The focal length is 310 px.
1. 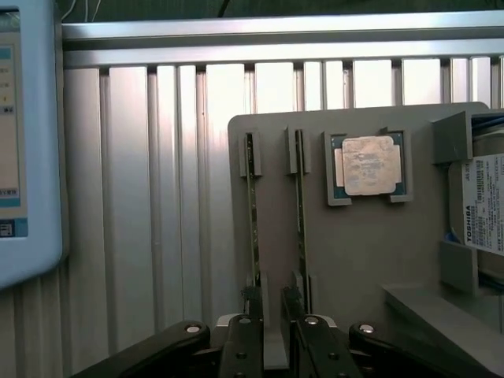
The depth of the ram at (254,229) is 238 mm.
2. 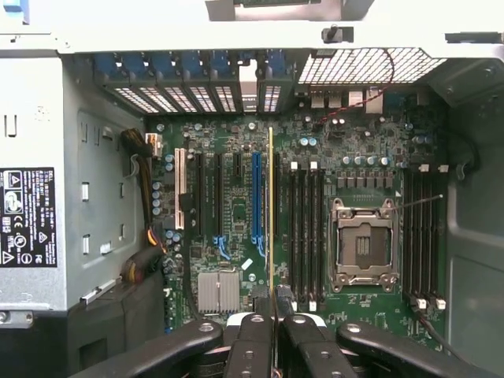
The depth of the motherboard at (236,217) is 341 mm.
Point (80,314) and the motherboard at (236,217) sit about 177 mm from each other.
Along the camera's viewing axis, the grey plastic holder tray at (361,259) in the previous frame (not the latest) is 245 mm out.
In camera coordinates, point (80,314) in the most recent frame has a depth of 203 mm.
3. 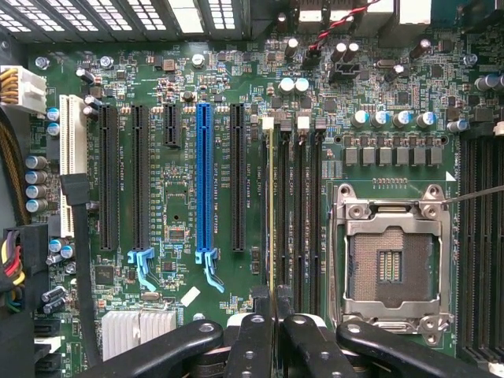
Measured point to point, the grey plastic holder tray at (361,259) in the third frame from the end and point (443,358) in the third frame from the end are 167 mm apart.
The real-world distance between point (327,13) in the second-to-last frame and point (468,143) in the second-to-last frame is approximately 205 mm.
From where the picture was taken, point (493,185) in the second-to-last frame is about 279 mm away.
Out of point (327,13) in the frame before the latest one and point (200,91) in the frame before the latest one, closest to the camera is point (200,91) in the frame before the latest one.
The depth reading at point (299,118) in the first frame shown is 245 mm.
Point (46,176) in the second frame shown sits 196 mm from the camera.
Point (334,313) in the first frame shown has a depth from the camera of 245 mm.
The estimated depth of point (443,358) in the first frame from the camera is 82 mm.
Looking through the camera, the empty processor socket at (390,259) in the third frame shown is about 194 mm away.
